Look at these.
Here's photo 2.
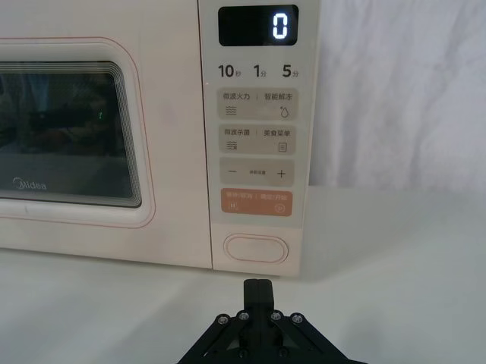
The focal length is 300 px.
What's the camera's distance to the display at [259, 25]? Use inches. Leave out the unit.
7.7
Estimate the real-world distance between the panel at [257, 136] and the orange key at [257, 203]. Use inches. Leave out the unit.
2.2
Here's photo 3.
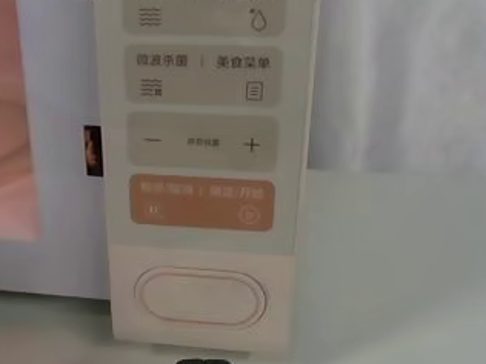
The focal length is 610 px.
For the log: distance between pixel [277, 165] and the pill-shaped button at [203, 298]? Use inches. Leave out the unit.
2.8
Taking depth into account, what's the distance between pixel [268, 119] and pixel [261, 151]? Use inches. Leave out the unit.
0.5
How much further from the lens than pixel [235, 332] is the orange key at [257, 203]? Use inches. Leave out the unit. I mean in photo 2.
4.5
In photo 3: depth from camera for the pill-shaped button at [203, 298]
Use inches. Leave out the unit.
10.5
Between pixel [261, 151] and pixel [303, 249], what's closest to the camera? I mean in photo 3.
pixel [261, 151]
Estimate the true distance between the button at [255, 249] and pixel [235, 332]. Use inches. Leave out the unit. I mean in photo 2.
5.3
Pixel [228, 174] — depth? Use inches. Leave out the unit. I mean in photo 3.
9.4
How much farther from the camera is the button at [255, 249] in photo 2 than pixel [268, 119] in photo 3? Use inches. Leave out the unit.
1.4
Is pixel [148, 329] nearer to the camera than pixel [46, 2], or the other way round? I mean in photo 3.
pixel [46, 2]
